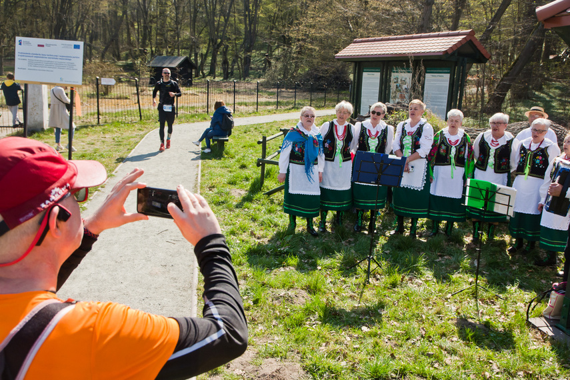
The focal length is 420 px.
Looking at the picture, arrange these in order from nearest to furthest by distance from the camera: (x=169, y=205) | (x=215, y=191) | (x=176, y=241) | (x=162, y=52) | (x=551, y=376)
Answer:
(x=169, y=205), (x=551, y=376), (x=176, y=241), (x=215, y=191), (x=162, y=52)

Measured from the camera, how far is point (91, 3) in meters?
42.0

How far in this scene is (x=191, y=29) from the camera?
4878 cm

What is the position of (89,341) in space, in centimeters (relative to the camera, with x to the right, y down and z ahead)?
(-53, 41, 113)

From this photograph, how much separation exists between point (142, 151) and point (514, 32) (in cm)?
1800

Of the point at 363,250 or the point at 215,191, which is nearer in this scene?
the point at 363,250

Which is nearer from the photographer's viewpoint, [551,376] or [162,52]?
[551,376]

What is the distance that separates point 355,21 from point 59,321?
102ft

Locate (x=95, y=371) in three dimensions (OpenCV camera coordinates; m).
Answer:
(-0.51, 0.49, 1.13)

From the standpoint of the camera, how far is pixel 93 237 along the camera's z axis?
190 cm

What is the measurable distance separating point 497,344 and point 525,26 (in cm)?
1954

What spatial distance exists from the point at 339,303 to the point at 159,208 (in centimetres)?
339

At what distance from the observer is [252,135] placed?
14.4 meters

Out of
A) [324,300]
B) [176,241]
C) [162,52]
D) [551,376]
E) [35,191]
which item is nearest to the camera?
[35,191]

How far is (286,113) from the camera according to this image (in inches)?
829

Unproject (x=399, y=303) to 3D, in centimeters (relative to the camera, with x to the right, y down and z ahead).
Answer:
(128, 127, 472)

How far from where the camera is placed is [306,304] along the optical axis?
455cm

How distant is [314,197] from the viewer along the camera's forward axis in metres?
6.45

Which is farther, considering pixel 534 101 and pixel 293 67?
pixel 293 67

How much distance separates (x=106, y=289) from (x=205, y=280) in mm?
3565

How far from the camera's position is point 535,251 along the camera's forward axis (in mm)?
6199

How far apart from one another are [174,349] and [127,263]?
4.25m

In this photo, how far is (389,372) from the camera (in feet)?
11.7
